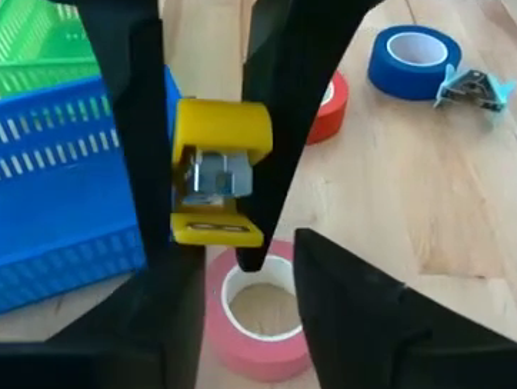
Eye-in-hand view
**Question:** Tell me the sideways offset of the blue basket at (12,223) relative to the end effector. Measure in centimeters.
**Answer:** Just about 12.8 centimeters left.

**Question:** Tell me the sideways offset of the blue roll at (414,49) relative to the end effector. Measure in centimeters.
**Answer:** Just about 14.5 centimeters right.

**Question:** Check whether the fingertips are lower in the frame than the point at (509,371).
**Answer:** No.

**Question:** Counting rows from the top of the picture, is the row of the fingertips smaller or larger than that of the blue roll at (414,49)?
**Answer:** The row number is larger for the fingertips.

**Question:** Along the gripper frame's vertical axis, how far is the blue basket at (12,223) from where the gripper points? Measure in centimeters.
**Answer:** Move the gripper 7.1 centimeters down.

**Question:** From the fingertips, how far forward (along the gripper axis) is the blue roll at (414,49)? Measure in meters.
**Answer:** Estimated 0.263 meters.

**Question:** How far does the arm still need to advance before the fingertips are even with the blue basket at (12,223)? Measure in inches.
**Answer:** The blue basket at (12,223): 5.9 inches.

